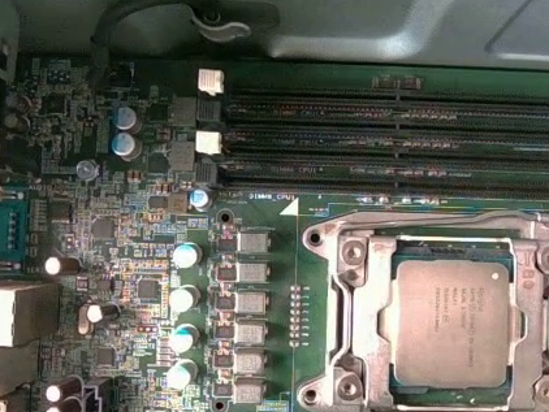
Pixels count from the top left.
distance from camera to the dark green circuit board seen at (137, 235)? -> 18.6 cm
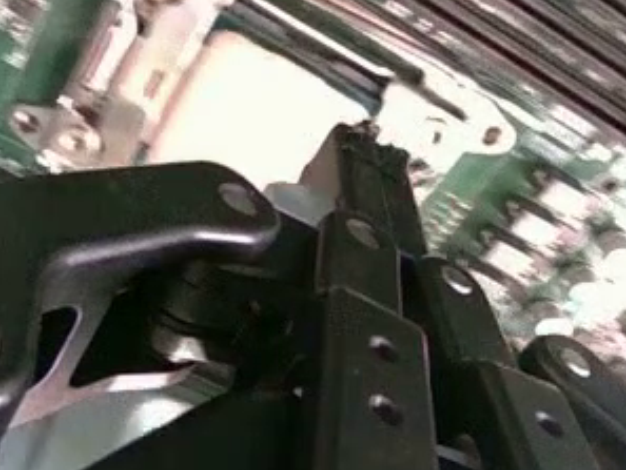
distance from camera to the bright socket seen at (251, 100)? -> 18.4 cm
